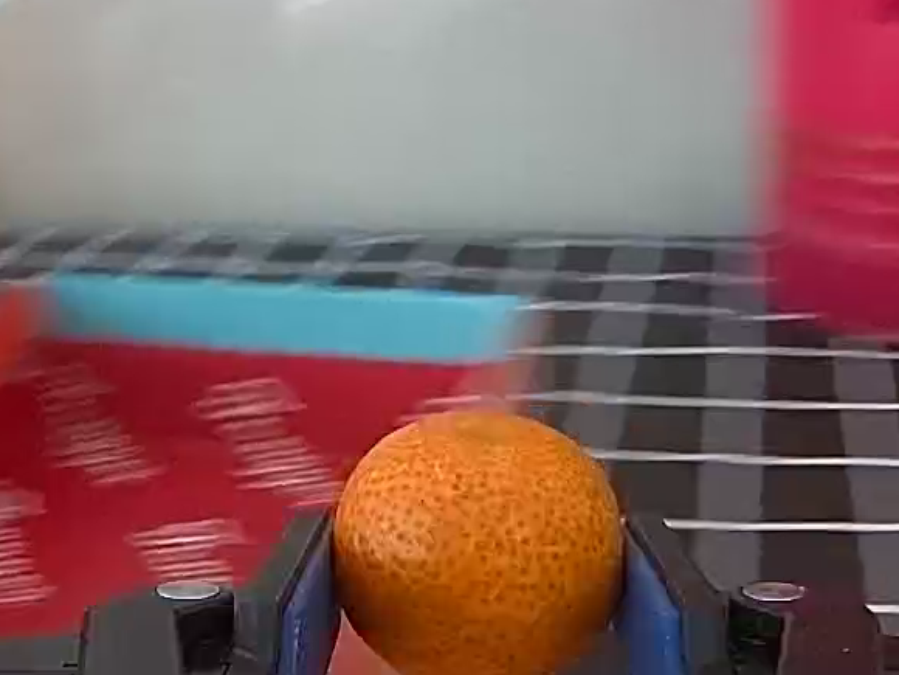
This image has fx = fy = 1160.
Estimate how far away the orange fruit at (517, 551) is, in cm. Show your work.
Actual span ≈ 3.2 cm
Endpoints: (334, 551), (623, 551)
Span in the image = 623 − 334 = 289 px
Depth = focal length × actual span / span in the image = 1160 × 3.2 / 289 = 12.8 cm
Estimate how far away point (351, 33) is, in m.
0.563
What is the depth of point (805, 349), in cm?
41.0
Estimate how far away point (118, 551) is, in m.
0.306
